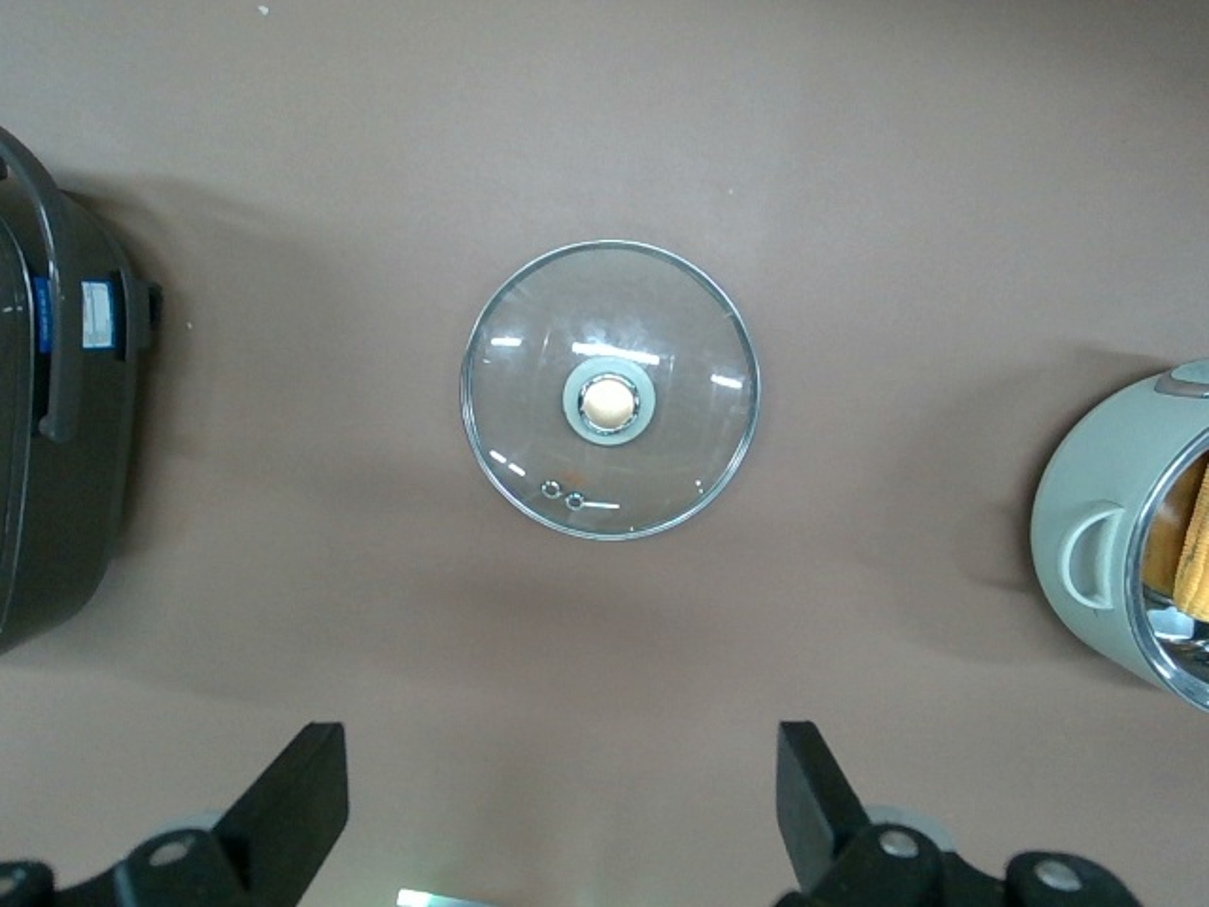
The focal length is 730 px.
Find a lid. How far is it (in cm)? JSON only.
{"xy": [611, 373], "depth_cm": 56.4}
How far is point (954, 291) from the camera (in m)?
0.575
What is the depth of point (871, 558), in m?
0.612
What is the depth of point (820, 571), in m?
0.614
